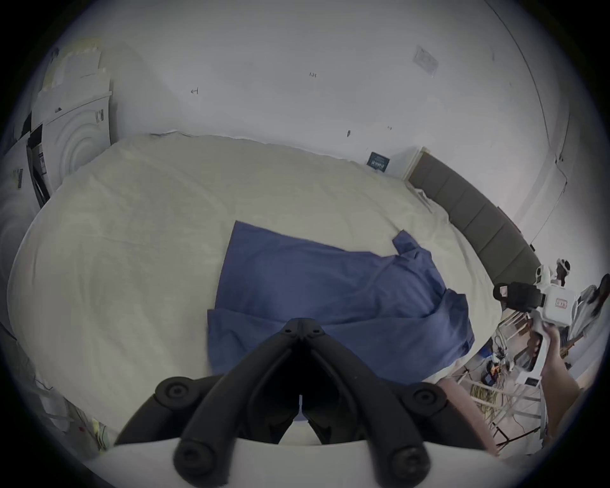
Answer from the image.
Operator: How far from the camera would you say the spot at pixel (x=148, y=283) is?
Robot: about 218 mm
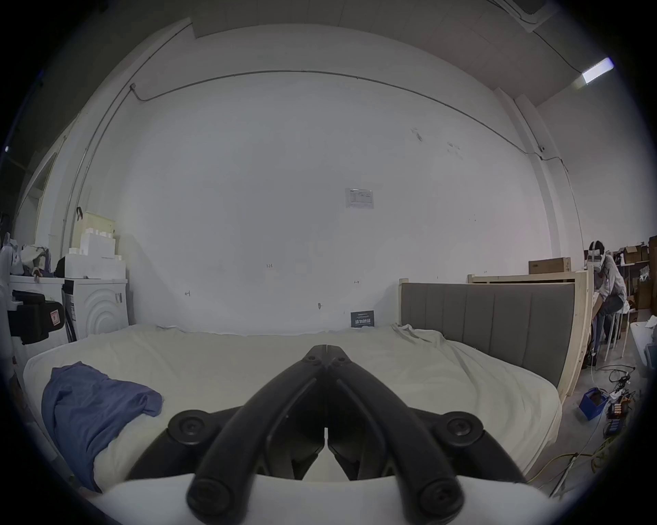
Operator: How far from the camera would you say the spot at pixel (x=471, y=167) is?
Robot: about 1763 mm
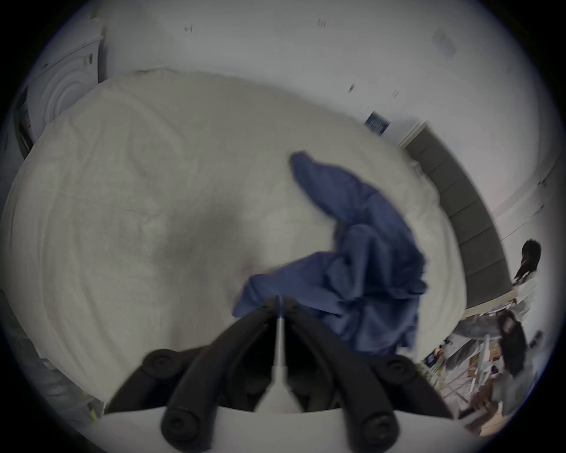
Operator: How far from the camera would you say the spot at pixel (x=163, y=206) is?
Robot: about 195 mm
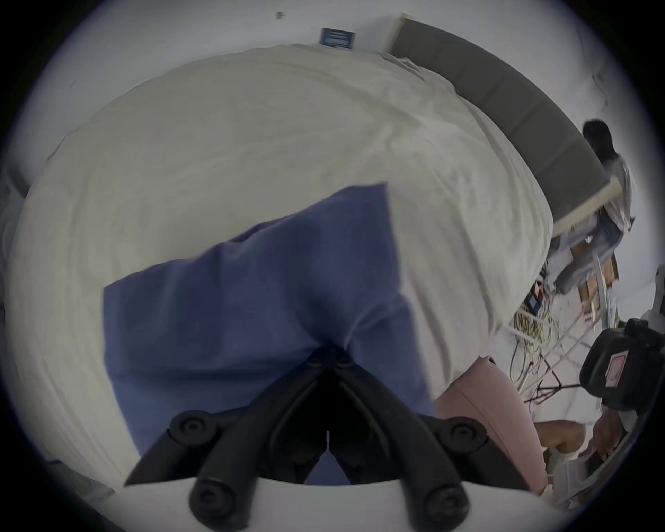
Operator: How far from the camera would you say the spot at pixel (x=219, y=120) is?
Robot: about 192 mm
